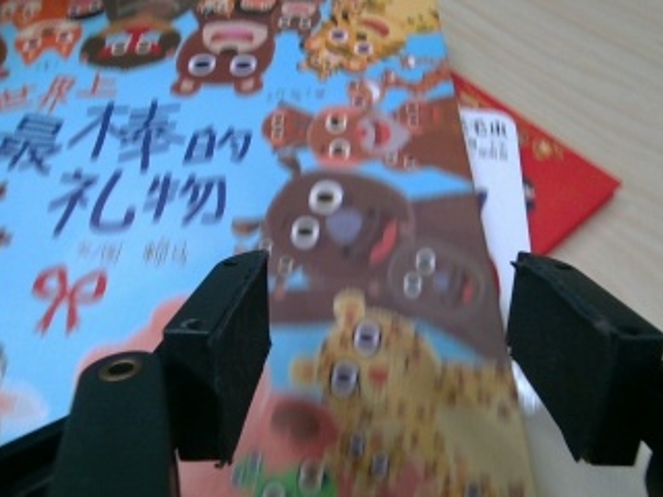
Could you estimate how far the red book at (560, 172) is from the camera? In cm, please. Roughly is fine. roughly 19 cm
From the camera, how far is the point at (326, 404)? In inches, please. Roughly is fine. roughly 5 in
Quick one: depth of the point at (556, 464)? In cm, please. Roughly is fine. roughly 14 cm
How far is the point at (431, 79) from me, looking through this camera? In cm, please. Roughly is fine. roughly 19 cm
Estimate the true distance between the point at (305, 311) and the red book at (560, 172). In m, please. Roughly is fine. roughly 0.13 m
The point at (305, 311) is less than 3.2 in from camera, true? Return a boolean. false
